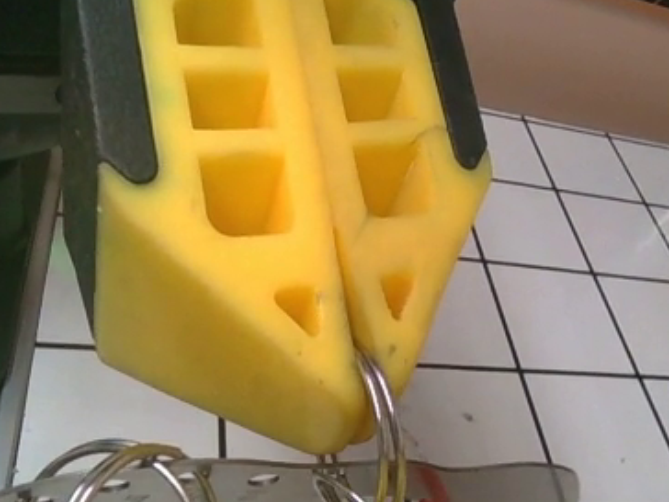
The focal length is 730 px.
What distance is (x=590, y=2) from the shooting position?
2.347ft

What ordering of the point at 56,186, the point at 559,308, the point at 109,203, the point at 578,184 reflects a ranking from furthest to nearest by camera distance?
the point at 578,184 > the point at 559,308 > the point at 56,186 > the point at 109,203

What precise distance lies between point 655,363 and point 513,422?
0.488 feet

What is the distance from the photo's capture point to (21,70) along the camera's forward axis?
13.0cm

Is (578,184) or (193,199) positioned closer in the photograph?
(193,199)

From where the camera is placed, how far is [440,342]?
47.6 centimetres

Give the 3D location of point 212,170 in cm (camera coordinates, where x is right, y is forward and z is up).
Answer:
(-1.4, 8.4, 0.9)

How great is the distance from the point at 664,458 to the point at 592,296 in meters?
0.140

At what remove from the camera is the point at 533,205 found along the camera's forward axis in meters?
0.616

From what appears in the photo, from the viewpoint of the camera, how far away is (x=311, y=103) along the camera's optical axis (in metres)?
0.091

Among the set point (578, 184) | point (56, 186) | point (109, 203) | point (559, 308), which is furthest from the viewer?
point (578, 184)

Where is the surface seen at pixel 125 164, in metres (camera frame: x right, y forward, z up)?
(-0.022, 0.079, 0.009)

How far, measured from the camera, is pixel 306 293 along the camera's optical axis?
0.083 metres

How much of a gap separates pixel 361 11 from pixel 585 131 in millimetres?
683

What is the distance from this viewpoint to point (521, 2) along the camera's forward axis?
70.6 cm

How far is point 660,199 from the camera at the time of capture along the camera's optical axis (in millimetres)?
684

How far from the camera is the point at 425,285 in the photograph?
0.088m

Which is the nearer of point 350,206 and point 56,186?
point 350,206

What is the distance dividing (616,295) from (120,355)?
0.534 metres

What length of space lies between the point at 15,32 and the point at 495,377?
1.311ft

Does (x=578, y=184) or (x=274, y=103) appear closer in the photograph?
(x=274, y=103)

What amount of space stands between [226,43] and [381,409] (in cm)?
5.1

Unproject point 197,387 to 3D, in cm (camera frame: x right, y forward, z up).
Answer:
(-1.7, 9.1, -1.7)
